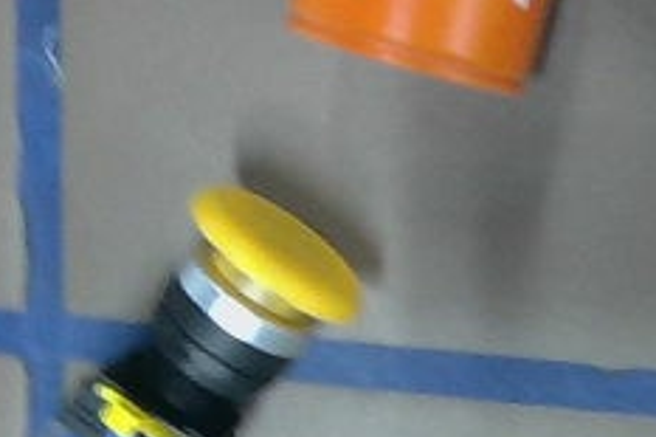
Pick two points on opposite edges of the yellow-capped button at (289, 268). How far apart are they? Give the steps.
True span ≈ 3.7 cm
Edge pixels: (210, 189), (341, 320)
Span in pixels = √((341 - 210)² + (320 - 189)²) = 185 px
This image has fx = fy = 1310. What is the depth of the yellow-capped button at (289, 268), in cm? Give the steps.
Distance from the camera = focal length × true span / span in pixels = 1310 × 3.7 / 185 = 26.2 cm
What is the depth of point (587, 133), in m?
0.263
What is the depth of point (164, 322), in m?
0.250
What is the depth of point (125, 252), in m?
0.277
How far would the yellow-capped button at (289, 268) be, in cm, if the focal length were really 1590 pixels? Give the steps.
Distance from the camera = focal length × true span / span in pixels = 1590 × 3.7 / 185 = 31.8 cm
